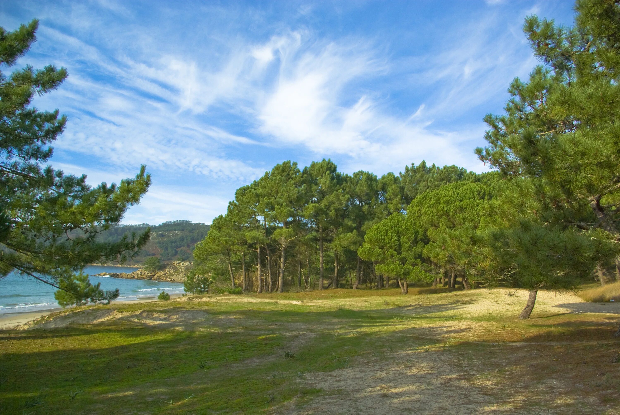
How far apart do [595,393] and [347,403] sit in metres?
3.21

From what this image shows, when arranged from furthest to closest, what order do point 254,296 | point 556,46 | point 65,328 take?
point 254,296 → point 65,328 → point 556,46

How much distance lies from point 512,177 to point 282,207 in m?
21.6

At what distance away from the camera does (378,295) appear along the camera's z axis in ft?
94.4

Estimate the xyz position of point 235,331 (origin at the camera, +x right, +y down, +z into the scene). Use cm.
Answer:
(-243, 404, 1236)

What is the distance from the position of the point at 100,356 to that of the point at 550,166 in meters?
10.3

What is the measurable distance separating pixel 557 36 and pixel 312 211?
2289cm

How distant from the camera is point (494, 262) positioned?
8.61 m

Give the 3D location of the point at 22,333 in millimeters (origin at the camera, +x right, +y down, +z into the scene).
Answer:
(-9259, 4066, 12203)

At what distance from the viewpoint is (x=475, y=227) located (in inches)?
894

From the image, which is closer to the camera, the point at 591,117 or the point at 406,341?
the point at 591,117

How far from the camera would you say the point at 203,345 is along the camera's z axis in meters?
10.2

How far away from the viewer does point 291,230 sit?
28.8 metres

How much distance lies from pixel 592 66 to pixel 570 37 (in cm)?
114

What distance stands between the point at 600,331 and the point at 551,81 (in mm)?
6300

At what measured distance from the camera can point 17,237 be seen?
936 cm

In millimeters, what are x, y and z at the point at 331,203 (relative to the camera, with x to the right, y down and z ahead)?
(1852, -331, 32844)

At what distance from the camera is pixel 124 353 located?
9430 millimetres

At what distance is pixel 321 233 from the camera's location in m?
32.8

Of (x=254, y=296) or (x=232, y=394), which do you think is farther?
(x=254, y=296)

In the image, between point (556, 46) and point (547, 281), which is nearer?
point (547, 281)

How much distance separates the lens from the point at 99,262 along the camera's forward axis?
1009cm

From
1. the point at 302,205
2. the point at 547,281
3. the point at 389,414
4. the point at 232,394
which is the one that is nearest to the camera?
the point at 389,414
